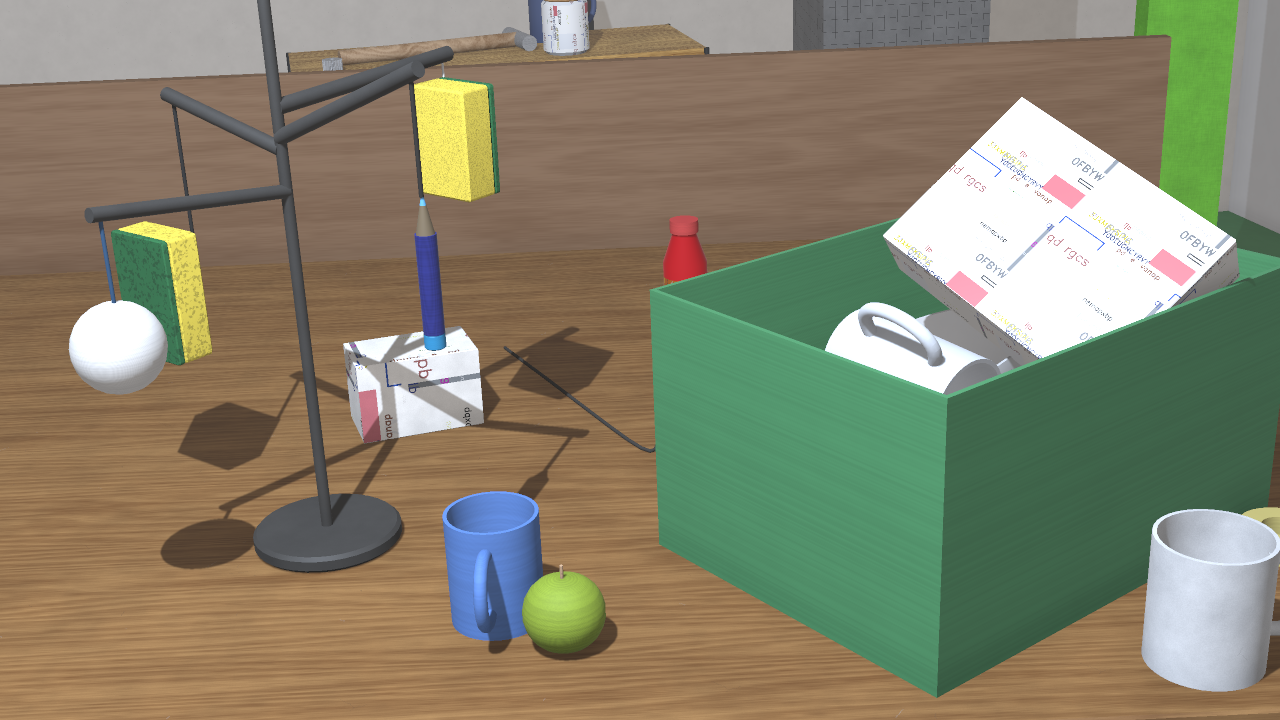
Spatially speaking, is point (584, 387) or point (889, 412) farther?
point (584, 387)

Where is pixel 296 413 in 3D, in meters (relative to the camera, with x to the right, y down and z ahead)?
(-0.345, 0.054, 1.579)

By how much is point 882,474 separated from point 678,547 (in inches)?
10.33

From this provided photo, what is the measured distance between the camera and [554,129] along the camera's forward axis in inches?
79.03

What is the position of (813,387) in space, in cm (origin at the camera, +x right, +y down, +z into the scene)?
(12.0, 1.9, 108.7)

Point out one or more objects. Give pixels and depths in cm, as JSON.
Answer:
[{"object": "box", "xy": [413, 385], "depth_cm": 149.9}, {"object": "ball", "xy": [118, 347], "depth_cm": 108.5}]

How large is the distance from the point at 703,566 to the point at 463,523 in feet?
0.65

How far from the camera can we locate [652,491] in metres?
1.38

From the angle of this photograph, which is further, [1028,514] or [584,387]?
[584,387]

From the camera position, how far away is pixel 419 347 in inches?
59.75

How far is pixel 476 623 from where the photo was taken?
3.789ft

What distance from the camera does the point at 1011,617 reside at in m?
1.10

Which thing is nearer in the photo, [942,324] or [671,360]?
[671,360]

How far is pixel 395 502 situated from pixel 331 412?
0.23m

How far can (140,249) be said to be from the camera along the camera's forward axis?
4.254 ft

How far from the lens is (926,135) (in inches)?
79.69

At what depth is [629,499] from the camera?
53.88 inches

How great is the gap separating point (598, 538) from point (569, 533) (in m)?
0.03
